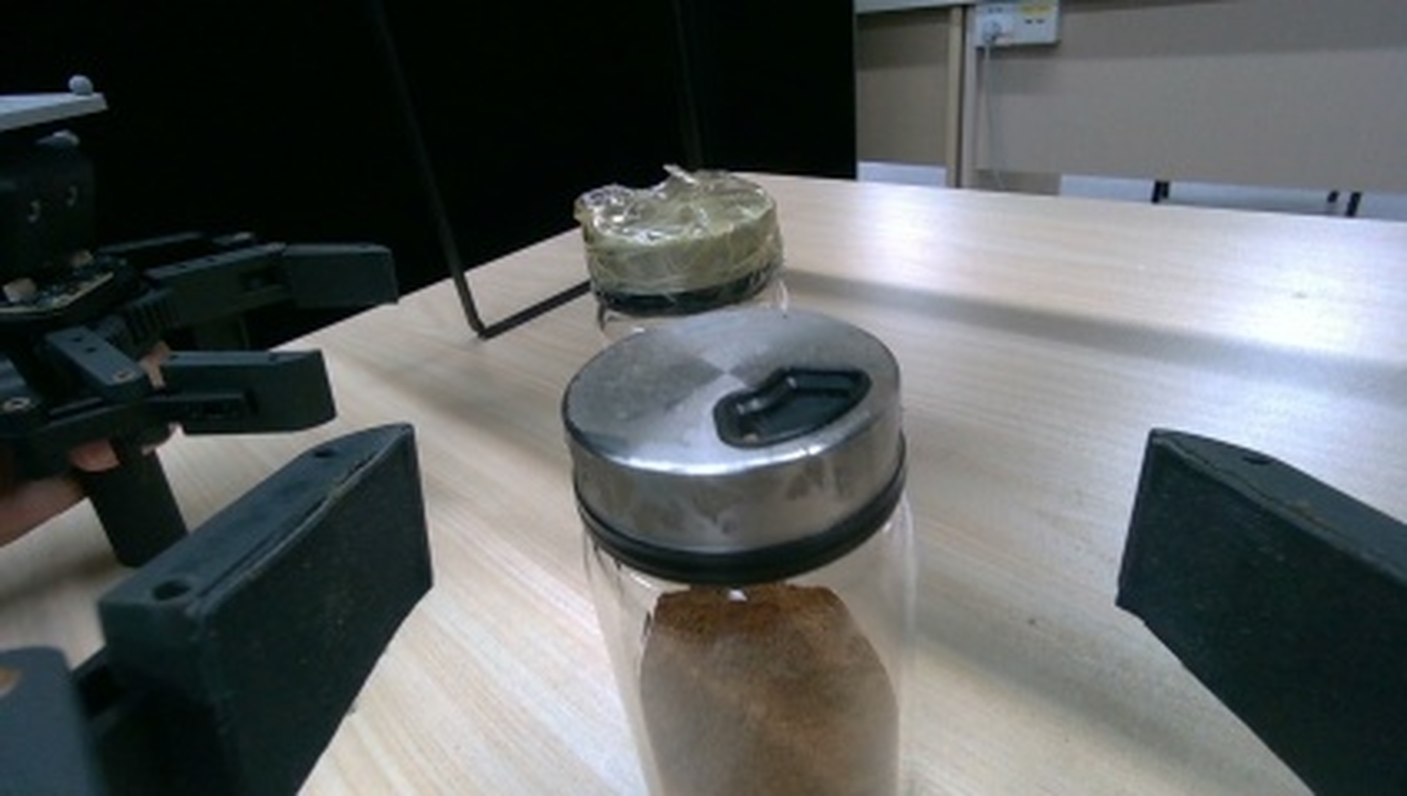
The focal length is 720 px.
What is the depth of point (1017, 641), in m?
0.19
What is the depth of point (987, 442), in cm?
27.2
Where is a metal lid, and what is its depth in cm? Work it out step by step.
Pixel: (731, 412)
Endpoints: (577, 475), (897, 420)
Apparent size = √((897 - 577)² + (475 - 420)²) = 325 px
Actual size ≈ 4.8 cm
Depth = focal length · actual size / apparent size = 720 · 4.8 / 325 = 10.6 cm
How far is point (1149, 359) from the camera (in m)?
0.31
